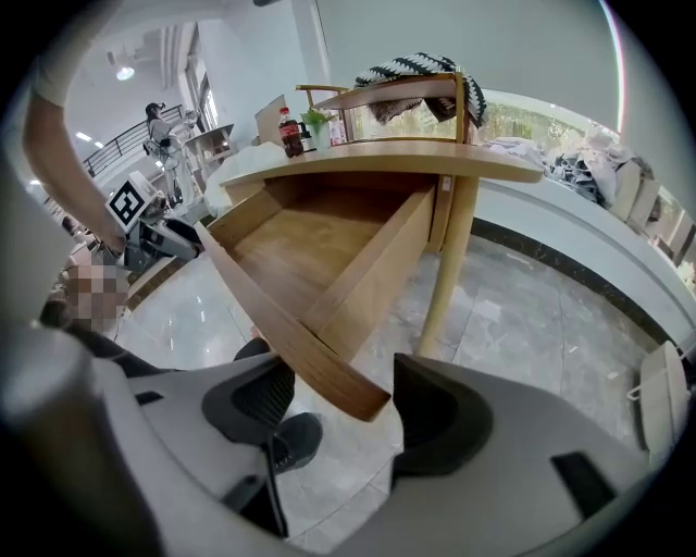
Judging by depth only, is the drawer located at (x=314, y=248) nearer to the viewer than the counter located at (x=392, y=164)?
nope
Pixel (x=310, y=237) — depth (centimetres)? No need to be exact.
20 cm
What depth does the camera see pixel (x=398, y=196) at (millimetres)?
280 mm
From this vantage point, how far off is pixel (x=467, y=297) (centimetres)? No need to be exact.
51 cm
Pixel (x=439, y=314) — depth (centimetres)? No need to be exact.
30 cm
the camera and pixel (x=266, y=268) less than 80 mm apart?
nope
